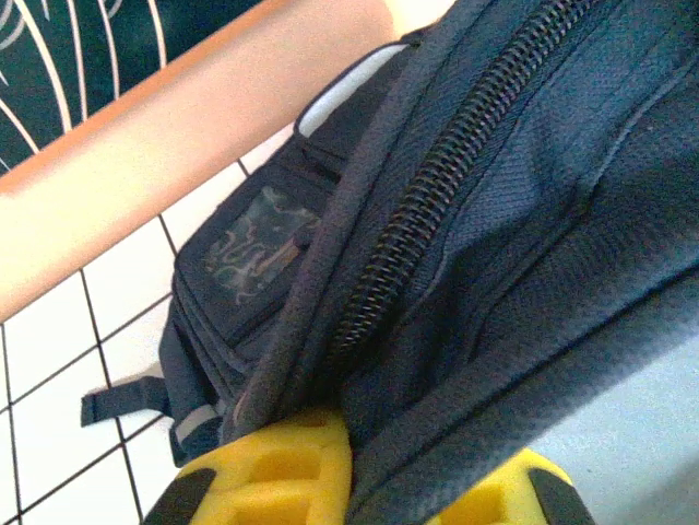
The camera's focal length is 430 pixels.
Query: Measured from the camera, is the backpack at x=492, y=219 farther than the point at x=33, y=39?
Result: No
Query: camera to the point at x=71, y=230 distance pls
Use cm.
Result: Depth: 42.2 centimetres.
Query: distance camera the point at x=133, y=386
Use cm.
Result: I'd say 35.5 centimetres.
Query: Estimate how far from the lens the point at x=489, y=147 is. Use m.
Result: It's about 0.086 metres away.
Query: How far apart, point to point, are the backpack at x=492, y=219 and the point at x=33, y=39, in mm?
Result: Just about 370 millimetres.
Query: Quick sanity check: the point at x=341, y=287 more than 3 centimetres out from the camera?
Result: Yes
